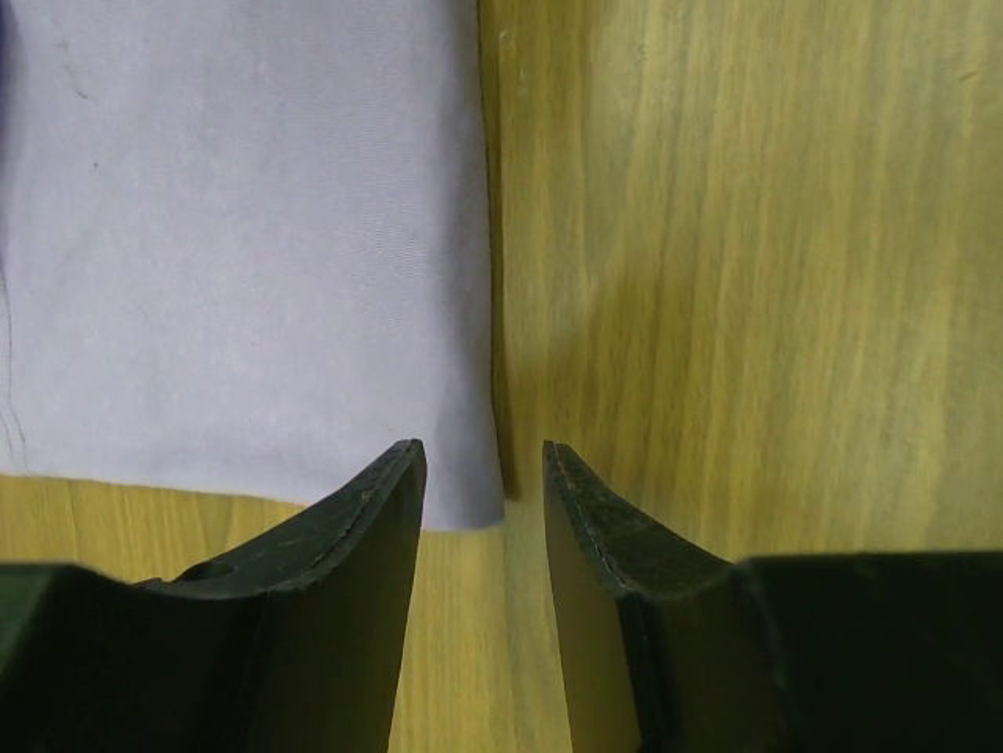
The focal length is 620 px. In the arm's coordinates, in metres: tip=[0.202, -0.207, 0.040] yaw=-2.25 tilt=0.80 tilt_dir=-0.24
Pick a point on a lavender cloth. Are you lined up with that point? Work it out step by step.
Lavender cloth: at (245, 228)
Spot straight below the gripper: (522, 427)
Gap right in the image ≈ -0.093 m
Gap up in the image ≈ 0.058 m
Image right, in the arm's axes = (cos(yaw), sin(yaw)) = (cos(-2.25), sin(-2.25)) = (-0.628, -0.778)
Image up, in the arm's axes = (-sin(yaw), cos(yaw)) = (0.778, -0.628)
Move = gap right × image right + gap up × image up = -0.093 × (-0.628, -0.778) + 0.058 × (0.778, -0.628) = (0.104, 0.036) m
Goal = tip + move = (0.202, -0.207) + (0.104, 0.036) = (0.306, -0.171) m
Length of the move = √(0.104² + 0.036²) = 0.110 m
Lined up (within 0.02 m)? 0.110 ≥ 0.02, so no
